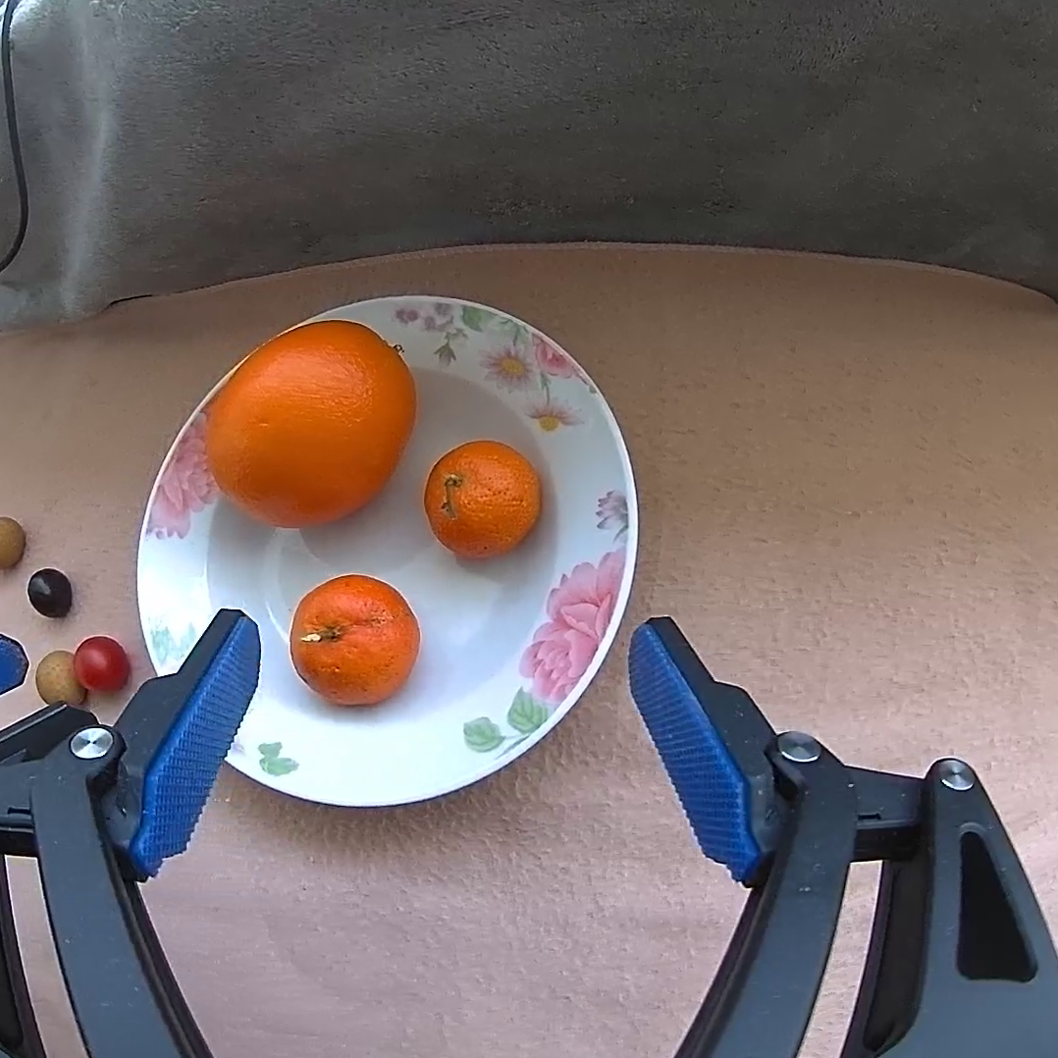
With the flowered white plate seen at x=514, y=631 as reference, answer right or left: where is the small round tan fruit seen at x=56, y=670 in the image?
Left.
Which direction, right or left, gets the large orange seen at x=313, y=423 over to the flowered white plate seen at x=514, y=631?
Right.
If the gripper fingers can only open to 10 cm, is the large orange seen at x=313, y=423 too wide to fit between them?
No.
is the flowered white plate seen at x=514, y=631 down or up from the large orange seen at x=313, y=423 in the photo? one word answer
Down.
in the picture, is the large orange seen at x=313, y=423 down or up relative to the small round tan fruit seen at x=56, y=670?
Up.
